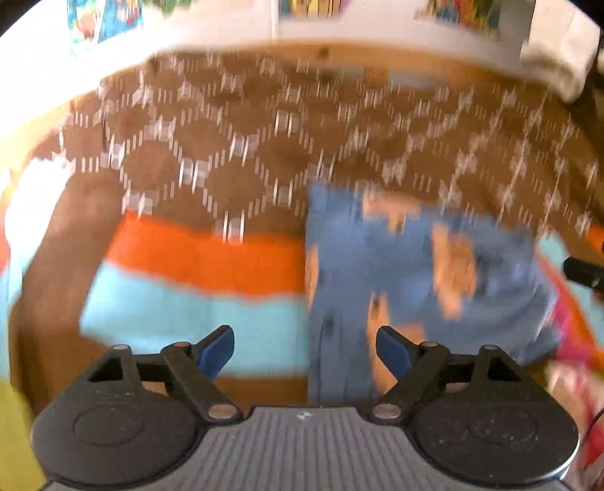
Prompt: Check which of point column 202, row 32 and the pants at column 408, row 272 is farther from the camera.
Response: Point column 202, row 32 is the more distant one.

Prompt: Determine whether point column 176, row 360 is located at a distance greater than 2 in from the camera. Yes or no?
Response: yes

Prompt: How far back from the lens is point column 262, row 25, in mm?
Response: I'd estimate 422 mm.

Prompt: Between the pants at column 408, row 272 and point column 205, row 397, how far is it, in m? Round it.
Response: Estimated: 0.17 m.

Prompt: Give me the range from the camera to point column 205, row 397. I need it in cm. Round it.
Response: The depth is 6 cm.

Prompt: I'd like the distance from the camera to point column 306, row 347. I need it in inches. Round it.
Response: Approximately 7 in.

